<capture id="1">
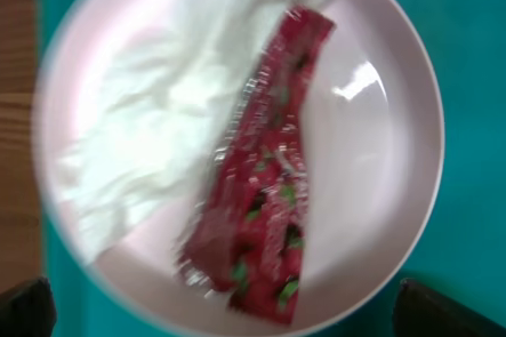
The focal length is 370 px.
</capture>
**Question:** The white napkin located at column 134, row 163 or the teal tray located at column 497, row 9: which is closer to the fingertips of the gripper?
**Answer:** the white napkin

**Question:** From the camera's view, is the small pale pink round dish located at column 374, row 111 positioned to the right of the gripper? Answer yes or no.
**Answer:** yes

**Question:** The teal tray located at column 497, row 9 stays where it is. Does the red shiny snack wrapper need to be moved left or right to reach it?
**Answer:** right

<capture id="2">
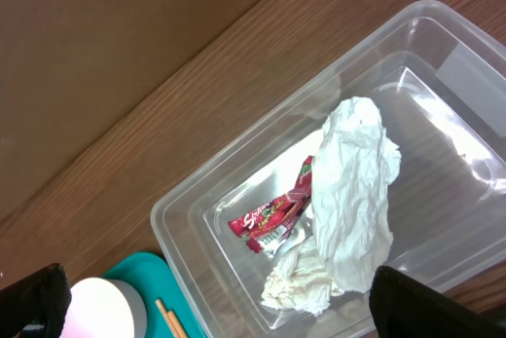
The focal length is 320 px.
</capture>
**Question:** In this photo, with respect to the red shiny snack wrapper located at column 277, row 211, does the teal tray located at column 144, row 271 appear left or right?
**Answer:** left

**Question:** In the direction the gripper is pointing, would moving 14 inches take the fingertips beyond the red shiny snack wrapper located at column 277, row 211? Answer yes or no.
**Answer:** yes

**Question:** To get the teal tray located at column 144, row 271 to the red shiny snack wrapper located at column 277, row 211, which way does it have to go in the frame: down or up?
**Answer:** up

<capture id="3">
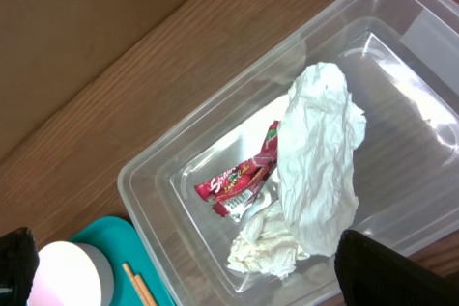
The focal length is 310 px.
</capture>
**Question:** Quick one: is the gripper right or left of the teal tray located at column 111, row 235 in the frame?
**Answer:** right

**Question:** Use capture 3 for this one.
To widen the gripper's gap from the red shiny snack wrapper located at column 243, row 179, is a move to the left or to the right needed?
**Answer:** left

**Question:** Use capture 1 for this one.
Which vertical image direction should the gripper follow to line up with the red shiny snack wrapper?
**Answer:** up

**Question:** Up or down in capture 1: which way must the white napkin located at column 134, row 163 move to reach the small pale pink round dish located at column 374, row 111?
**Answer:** up

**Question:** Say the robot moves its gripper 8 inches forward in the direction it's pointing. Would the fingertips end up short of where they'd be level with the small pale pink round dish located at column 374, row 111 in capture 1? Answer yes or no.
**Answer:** no

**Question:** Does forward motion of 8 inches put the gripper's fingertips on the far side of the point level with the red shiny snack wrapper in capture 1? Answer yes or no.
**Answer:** yes

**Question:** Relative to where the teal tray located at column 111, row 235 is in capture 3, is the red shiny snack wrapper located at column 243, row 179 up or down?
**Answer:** up

